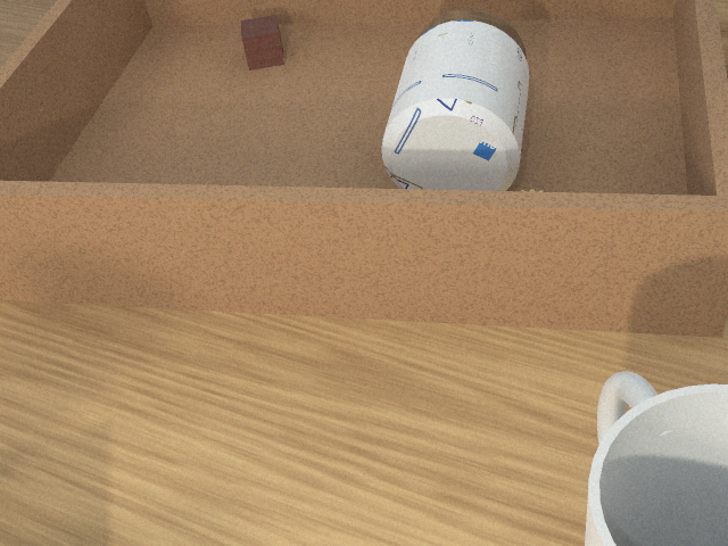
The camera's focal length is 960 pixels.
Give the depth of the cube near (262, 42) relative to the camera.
64.9 centimeters
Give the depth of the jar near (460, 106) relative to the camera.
47.6 centimeters
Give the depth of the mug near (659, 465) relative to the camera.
31.5 centimeters
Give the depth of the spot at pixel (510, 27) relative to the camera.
54.6 centimeters
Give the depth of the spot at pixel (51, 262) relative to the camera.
49.3 centimeters
